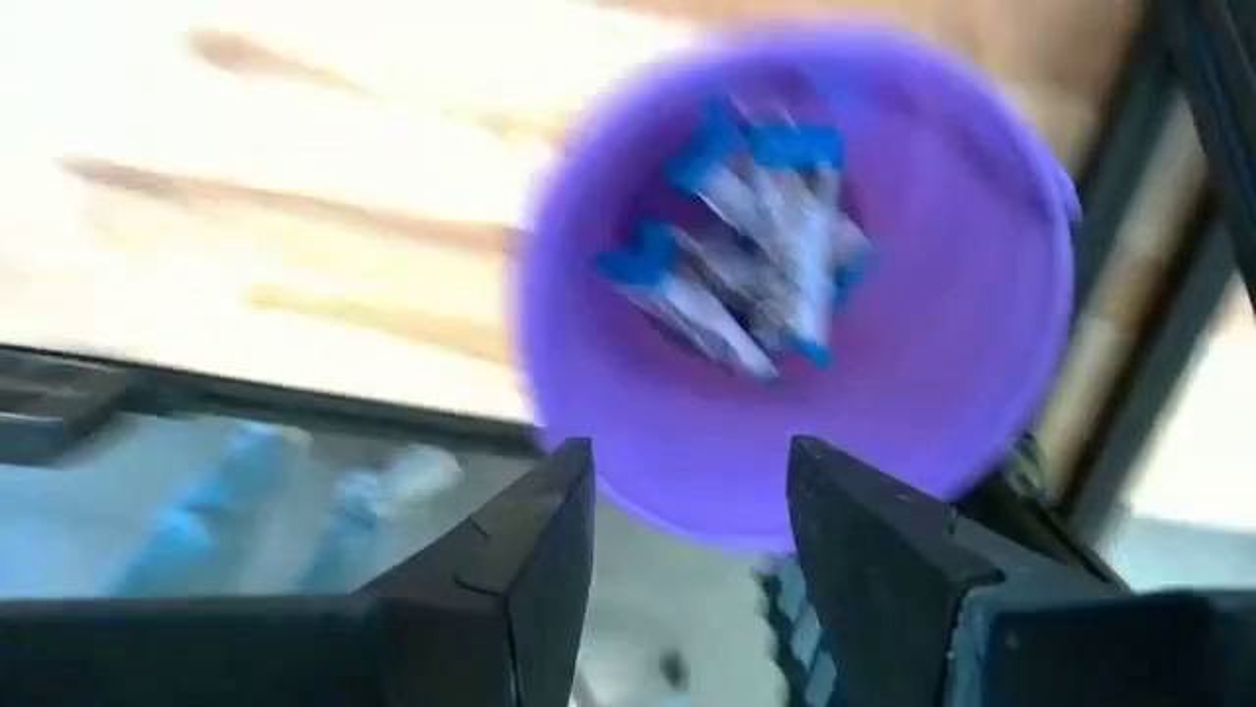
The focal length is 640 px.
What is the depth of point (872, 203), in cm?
24.8
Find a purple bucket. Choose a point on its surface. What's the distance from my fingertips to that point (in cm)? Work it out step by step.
Where the fingertips would meet: at (702, 464), depth: about 10.9 cm
Purple bucket: at (923, 401), depth: about 21.6 cm
Ahead = object depth - fingertip depth = 21.6 - 10.9 = 10.7 cm
Right of the fingertips: about 8.6 cm
Down from the fingertips: about -0.3 cm
Straight-line distance = sqrt(ahead^2 + right^2 + down^2) = sqrt(10.7^2 + 8.6^2 + (-0.3)^2) = 13.7 cm
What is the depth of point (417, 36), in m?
0.252
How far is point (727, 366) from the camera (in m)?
0.272
